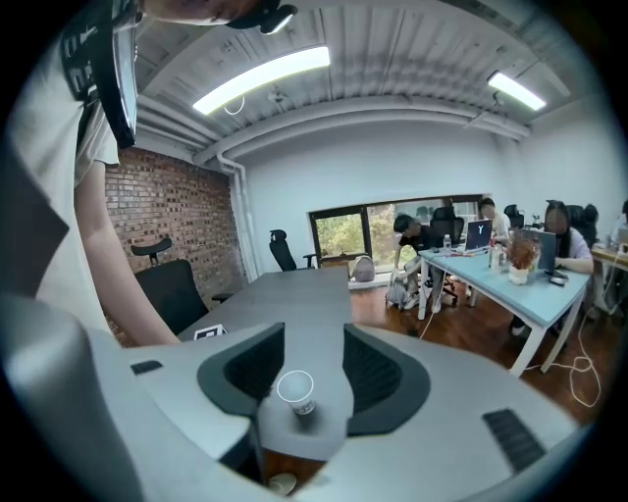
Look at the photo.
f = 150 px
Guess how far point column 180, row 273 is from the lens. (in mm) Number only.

936

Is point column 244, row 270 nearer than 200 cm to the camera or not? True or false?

false

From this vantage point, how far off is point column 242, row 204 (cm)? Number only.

214.9

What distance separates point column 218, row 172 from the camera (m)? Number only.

2.050

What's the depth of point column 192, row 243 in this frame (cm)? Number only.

157.1

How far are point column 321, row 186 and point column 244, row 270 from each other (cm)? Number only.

196.8

